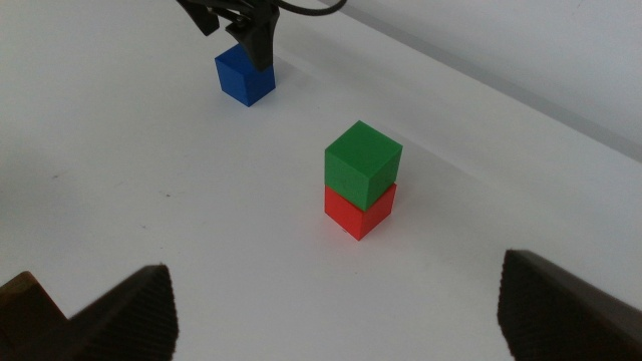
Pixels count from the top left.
the red cube at column 360, row 213 offset from gripper (L/R): 1.2 inches right
the green cube at column 363, row 162 offset from gripper (L/R): 1.2 inches right
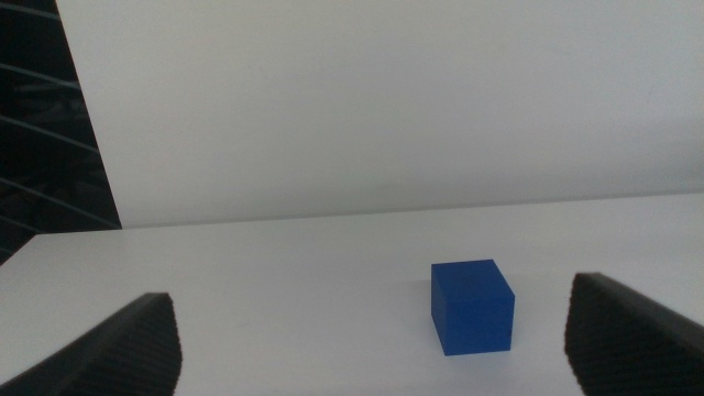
the blue cube offset from gripper (L/R): 3.2 inches right
